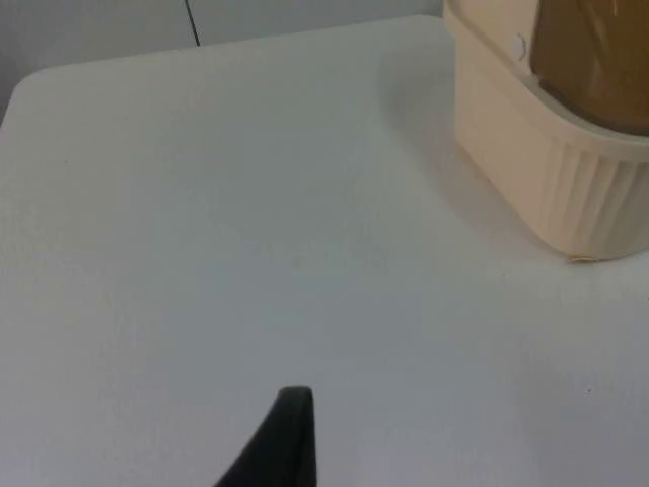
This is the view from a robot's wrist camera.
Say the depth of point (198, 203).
56.7 cm.
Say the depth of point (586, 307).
45.9 cm.
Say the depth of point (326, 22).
74.7 cm.
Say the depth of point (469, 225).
52.1 cm.
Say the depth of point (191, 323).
47.8 cm.
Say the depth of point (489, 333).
45.1 cm.
